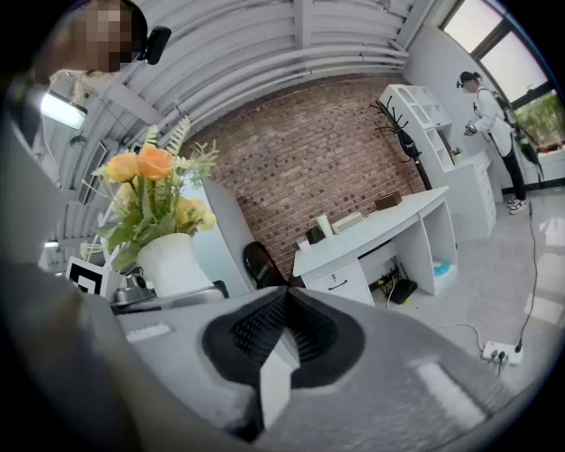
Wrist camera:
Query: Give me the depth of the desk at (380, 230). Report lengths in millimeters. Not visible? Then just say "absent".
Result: 662
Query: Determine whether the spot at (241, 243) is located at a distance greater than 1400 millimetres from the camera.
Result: no
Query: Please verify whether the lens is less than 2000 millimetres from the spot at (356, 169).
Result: yes
